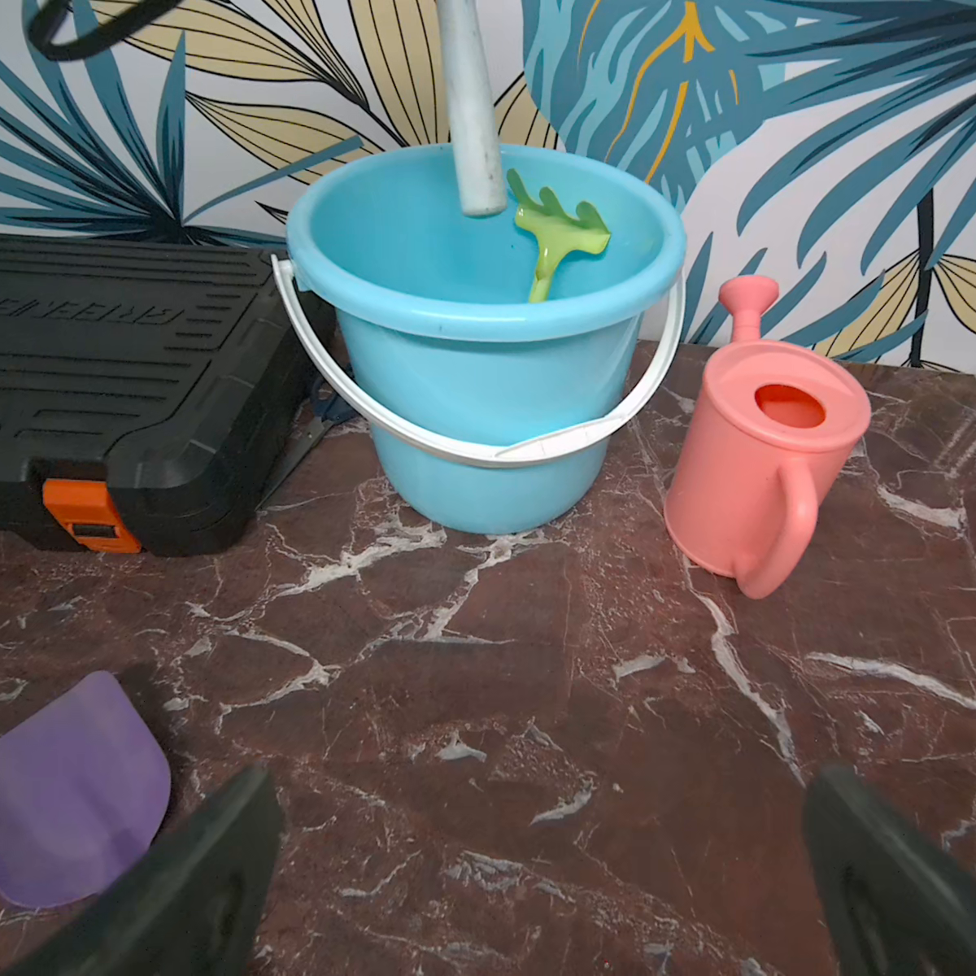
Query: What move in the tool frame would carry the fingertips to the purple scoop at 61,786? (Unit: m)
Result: 0.231 metres to the left; 0.152 metres down; 0.110 metres forward.
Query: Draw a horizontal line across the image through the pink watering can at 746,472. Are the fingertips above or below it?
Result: Below.
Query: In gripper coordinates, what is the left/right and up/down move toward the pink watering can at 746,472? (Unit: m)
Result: 0.117 metres to the right; 0.050 metres down.
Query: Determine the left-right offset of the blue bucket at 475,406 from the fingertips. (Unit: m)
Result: 0.036 metres to the left.
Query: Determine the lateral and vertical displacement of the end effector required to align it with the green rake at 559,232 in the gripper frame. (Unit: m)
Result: 0.010 metres to the right; 0.062 metres up.
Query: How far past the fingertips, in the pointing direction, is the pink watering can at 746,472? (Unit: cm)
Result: 22.4 centimetres.
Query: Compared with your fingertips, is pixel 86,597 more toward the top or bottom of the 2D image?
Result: Top.
